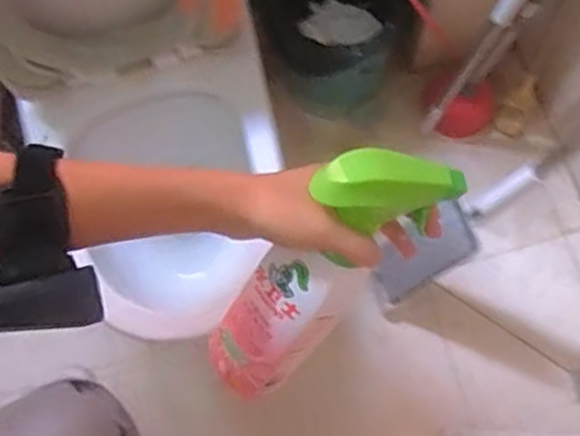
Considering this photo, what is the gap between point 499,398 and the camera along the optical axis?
4.127 feet

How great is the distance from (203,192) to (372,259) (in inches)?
4.39

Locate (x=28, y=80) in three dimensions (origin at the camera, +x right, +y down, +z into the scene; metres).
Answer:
(-0.366, -0.194, 0.948)

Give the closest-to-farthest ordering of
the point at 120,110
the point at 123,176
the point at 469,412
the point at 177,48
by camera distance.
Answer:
the point at 123,176 → the point at 177,48 → the point at 120,110 → the point at 469,412

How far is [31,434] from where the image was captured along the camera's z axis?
769mm

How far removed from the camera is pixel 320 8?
129.6cm

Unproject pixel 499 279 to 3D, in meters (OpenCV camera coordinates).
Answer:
(0.415, 0.121, 1.321)

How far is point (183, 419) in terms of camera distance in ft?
4.280

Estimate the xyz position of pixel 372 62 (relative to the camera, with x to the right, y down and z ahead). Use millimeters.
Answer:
(160, -303, 1273)

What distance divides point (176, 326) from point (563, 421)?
2.501ft

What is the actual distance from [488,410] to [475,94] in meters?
0.613

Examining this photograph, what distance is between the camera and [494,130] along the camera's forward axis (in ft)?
4.475

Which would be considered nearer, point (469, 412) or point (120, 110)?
point (120, 110)

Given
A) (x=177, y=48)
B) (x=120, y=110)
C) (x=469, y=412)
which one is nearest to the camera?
(x=177, y=48)

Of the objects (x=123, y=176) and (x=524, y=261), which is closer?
(x=123, y=176)

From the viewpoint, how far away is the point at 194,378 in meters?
1.326

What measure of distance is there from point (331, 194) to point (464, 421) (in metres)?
0.979

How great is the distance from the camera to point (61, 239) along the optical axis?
37.6 cm

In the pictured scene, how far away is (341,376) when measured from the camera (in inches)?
50.70

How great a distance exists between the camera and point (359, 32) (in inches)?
49.47

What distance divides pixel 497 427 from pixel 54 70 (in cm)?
95.9

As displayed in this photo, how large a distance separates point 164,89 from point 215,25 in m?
0.165

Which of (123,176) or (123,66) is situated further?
(123,66)
